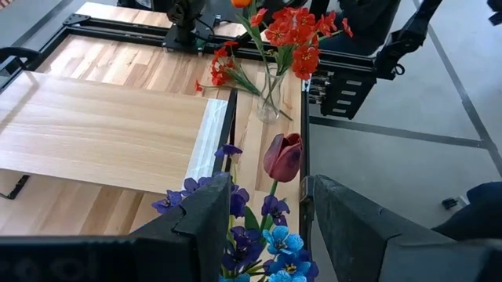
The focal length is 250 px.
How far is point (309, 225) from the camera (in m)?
0.488
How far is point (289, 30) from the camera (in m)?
0.388
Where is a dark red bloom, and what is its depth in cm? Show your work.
Pixel: (283, 155)
Endpoints: (278, 180), (286, 136)
Apparent size = sqrt((286 - 278)**2 + (180 - 136)**2) = 45 px
True size ~ 4.1 cm
Distance from the camera = focal length * true size / apparent size = 250 * 4.1 / 45 = 22.8 cm
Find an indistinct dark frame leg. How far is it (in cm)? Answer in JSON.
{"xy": [20, 184], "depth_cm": 49.6}
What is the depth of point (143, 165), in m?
0.382
